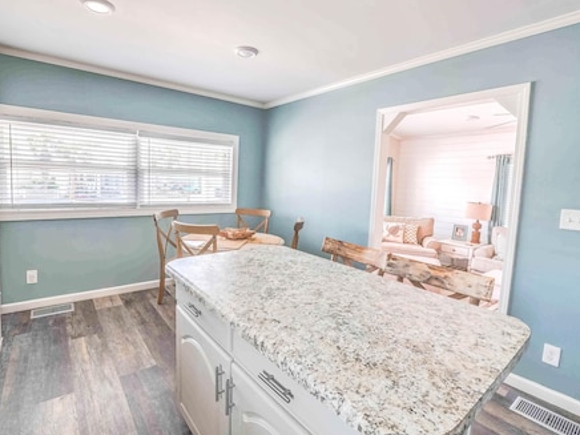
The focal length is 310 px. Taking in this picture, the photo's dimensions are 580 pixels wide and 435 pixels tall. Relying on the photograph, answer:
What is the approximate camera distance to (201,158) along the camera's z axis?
384 cm

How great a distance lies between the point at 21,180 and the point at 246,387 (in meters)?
3.04

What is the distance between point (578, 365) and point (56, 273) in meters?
4.16

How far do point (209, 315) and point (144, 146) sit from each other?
275 centimetres

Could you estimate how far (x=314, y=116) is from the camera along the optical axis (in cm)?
357

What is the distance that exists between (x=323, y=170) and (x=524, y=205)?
1.87 meters

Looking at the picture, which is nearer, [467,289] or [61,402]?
[467,289]

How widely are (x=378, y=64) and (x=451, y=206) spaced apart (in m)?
4.20

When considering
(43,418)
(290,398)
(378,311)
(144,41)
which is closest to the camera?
(290,398)

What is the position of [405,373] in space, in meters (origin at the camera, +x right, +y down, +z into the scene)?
(0.27, 0.37, 0.77)

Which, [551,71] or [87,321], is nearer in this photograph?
[551,71]

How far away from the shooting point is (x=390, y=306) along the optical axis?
1.18 metres

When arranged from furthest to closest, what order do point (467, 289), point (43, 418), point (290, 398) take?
point (43, 418) → point (467, 289) → point (290, 398)

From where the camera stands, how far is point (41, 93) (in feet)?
8.91

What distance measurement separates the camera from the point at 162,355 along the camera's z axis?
2.32 m

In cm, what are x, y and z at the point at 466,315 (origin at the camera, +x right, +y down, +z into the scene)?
(62, 34, 115)

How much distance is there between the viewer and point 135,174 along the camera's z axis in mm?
3356

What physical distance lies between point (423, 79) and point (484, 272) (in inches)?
128

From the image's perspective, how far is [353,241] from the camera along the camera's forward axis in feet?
10.6

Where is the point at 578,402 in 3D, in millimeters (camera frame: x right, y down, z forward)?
(1726, 1106, 2006)

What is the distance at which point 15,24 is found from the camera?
2.08 m

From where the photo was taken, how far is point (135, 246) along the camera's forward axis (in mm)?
3413
